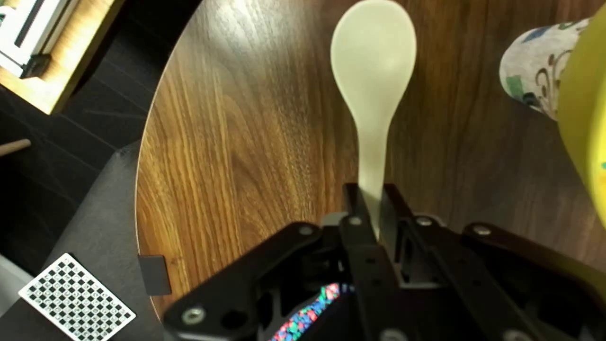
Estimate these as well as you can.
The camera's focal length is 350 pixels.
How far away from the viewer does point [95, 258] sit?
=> 1.133 meters
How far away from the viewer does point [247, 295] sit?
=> 0.090 meters
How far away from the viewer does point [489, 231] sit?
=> 0.119 meters
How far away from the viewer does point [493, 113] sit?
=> 0.312 meters
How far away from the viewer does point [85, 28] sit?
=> 0.487 meters
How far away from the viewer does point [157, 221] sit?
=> 0.348 meters
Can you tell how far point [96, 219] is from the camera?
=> 1.090 meters
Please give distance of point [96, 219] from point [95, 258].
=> 0.140 meters
